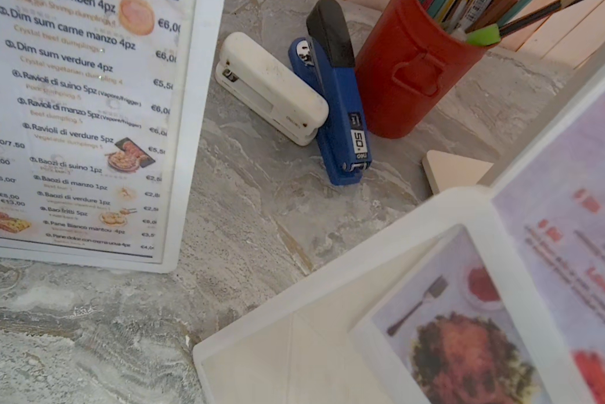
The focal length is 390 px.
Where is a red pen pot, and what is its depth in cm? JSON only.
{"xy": [411, 61], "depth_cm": 31.5}
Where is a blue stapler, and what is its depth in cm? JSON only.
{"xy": [322, 61], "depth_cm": 34.9}
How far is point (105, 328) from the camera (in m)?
0.266
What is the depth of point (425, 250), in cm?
13.0
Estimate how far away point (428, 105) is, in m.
0.359
